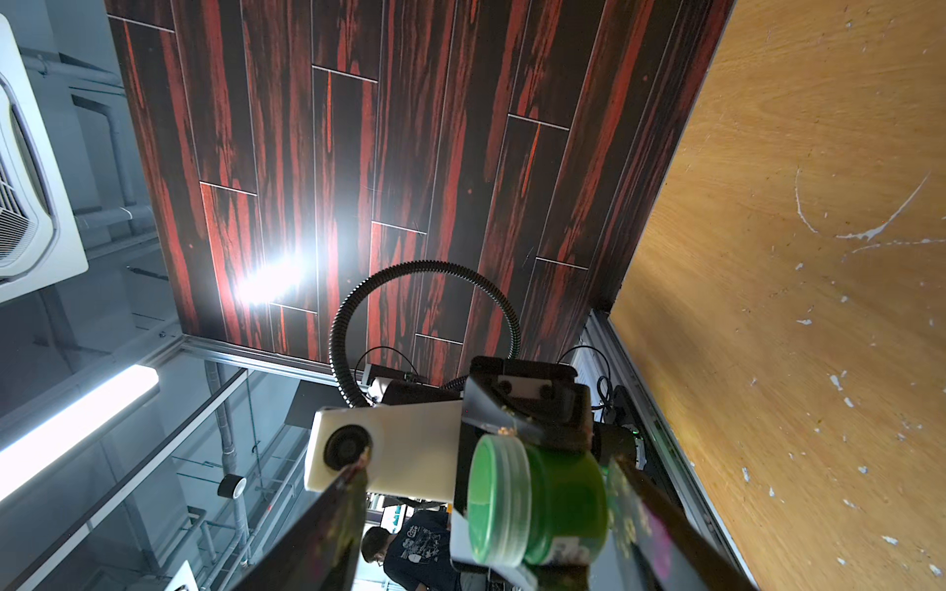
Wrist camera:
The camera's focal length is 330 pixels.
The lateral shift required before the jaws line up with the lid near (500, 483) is 6 mm right.
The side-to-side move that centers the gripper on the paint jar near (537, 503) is 16 mm right.
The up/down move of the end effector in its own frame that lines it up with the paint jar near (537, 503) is 5 mm down.
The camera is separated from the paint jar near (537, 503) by 95 mm.
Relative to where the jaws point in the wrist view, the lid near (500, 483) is 1 mm down.
